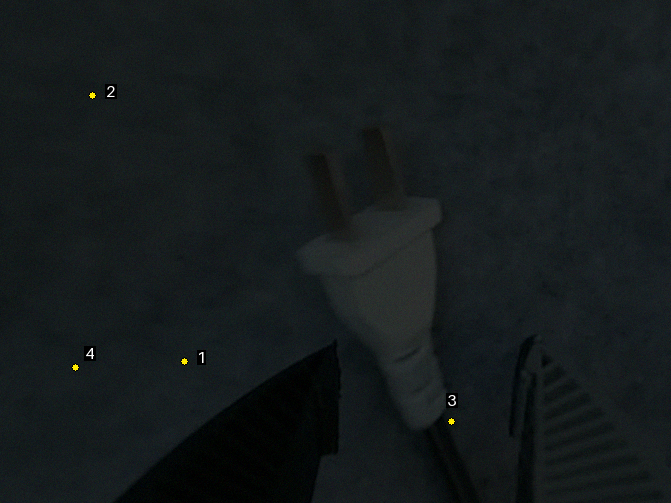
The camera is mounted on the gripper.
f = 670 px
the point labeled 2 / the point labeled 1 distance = 0.050 m
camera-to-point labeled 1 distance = 0.130 m
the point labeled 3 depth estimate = 0.125 m
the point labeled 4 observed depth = 0.133 m
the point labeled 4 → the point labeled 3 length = 0.073 m
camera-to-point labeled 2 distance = 0.119 m
